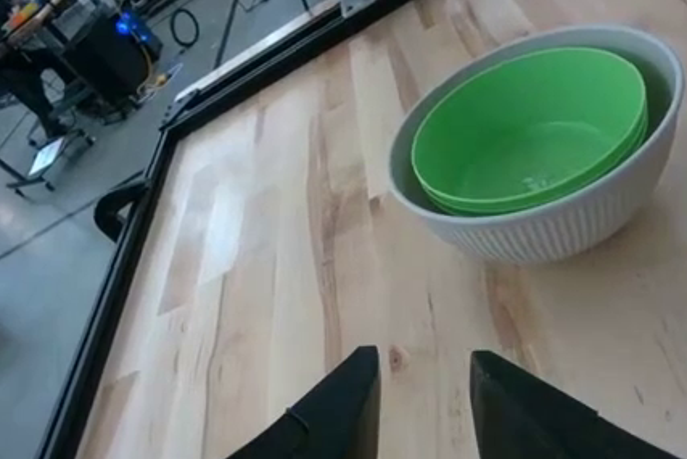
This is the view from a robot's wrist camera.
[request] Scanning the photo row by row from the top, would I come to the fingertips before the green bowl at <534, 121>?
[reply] No.
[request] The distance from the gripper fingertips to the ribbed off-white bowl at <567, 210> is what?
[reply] I estimate 14.0 cm.
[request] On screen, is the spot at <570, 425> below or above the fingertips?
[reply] The spot at <570, 425> appears below the fingertips in the camera image.
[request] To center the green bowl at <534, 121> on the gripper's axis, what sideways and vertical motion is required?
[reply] It's 8.6 cm right and 3.9 cm up.
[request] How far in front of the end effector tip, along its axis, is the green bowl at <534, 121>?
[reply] Around 23.7 cm forward.
